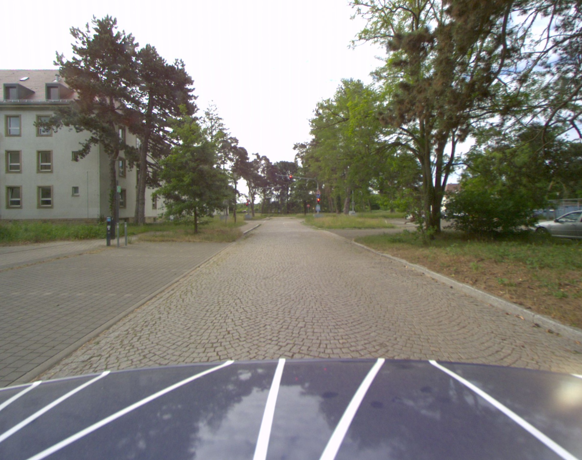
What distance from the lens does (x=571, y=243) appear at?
1152 centimetres

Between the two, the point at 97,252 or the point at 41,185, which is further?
the point at 41,185

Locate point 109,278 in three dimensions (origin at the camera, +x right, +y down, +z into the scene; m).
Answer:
(-4.86, 1.28, 7.77)

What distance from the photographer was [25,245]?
13.3 metres

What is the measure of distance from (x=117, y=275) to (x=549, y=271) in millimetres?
10263

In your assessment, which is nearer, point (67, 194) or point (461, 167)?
point (461, 167)

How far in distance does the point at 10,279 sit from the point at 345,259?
31.4 ft

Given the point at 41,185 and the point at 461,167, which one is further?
the point at 41,185

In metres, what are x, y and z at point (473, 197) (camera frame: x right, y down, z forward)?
(8.16, -1.46, 13.29)

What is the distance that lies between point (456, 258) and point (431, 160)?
772cm

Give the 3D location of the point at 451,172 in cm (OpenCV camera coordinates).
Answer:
(848, -306, 1557)

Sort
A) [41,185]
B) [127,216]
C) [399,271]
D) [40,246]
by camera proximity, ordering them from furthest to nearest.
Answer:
[127,216] > [41,185] > [40,246] > [399,271]

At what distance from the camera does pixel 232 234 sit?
1712 centimetres

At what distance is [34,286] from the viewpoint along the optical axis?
6.82m

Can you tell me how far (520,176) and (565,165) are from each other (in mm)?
1400

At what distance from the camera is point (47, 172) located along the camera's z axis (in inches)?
1072

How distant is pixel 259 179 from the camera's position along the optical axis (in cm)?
6478

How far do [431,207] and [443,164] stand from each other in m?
2.45

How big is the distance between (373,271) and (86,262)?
9420 millimetres

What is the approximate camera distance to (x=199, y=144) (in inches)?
774

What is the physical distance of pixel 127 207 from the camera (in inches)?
1285

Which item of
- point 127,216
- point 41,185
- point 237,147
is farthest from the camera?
point 237,147

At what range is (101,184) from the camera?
27.8 meters
